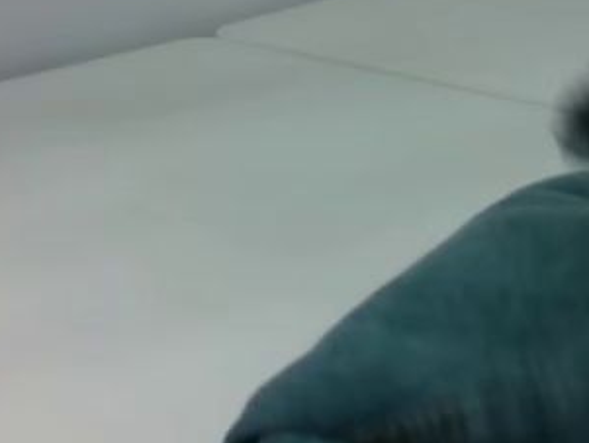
> Any idea how far pixel (265,28) is from pixel (0,191)? Give it in cm.
35.7
> Which one's further back, pixel (0,191) or pixel (67,308)?
pixel (0,191)
> Please tell me the depth of pixel (26,418) as seen from the camera. Give it in cm.
38.9
> Let me know the depth of pixel (63,116). Give it in cm.
74.3
> Tell me the distance from the viewpoint to pixel (265,28). Give it in cm.
92.2
> distance camera pixel (77,79)
Give it in cm.
84.0
